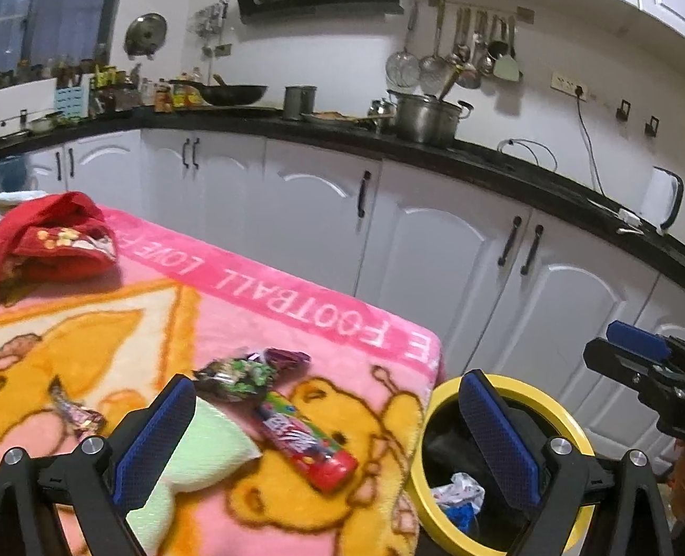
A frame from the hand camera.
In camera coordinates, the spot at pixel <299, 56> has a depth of 1.31 m.
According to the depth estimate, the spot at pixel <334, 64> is 1.25 m from the camera.
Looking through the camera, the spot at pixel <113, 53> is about 1.22 m away.
